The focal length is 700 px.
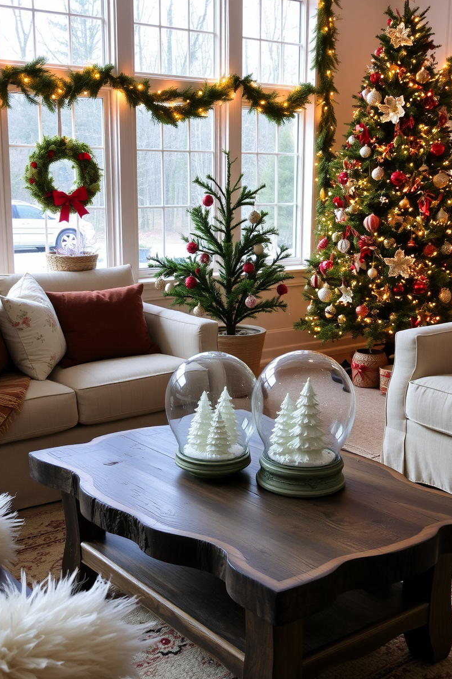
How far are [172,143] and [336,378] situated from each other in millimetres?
3116

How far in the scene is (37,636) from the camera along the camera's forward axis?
1141 millimetres

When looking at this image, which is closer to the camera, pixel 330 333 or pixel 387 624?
pixel 387 624

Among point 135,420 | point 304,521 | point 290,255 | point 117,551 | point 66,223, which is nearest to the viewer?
point 304,521

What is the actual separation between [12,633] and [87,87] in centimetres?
352

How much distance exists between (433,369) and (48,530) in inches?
66.9

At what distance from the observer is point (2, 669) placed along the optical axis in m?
1.07

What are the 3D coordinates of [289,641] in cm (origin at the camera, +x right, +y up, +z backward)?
(13, -63, -148)

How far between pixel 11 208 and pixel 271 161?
199 cm

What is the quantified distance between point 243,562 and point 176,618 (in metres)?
0.35

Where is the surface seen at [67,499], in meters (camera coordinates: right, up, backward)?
(-0.48, -0.48, -2.12)

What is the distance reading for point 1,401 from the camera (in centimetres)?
270

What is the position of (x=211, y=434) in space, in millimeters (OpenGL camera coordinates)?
(-40, -259, -1916)

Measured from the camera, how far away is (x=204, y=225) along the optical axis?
421cm

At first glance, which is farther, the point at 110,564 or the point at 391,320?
the point at 391,320

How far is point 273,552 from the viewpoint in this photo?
151 centimetres

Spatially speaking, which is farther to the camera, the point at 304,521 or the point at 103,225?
the point at 103,225

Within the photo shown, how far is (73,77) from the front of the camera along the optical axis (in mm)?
3974

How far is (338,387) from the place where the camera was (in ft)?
6.08

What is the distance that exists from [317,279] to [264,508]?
10.1 feet

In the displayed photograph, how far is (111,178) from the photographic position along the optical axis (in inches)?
170

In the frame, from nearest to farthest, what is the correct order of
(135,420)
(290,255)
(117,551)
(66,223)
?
1. (117,551)
2. (135,420)
3. (66,223)
4. (290,255)

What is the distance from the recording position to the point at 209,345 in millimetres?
3352
